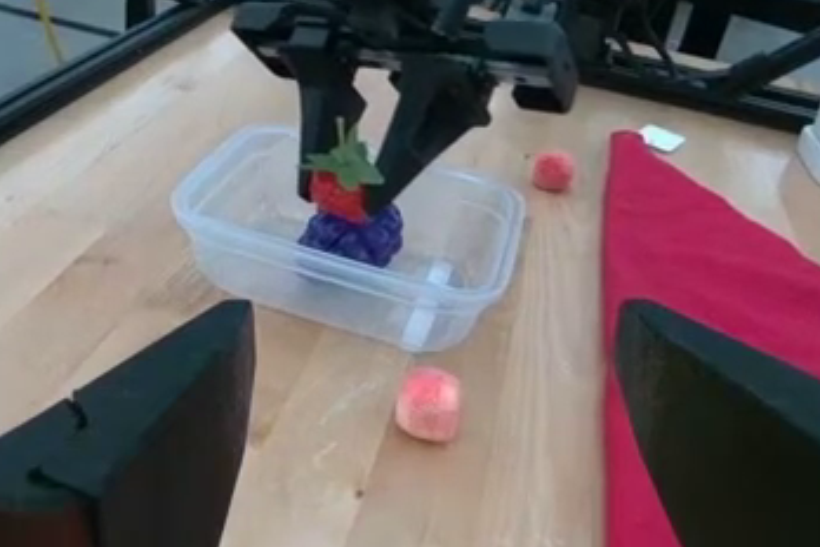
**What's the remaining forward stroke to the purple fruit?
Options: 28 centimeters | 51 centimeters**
28 centimeters

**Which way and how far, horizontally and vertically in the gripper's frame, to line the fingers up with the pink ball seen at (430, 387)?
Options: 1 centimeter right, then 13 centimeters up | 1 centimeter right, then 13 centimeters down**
1 centimeter right, then 13 centimeters down

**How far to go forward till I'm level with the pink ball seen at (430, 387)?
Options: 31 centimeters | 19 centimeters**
19 centimeters

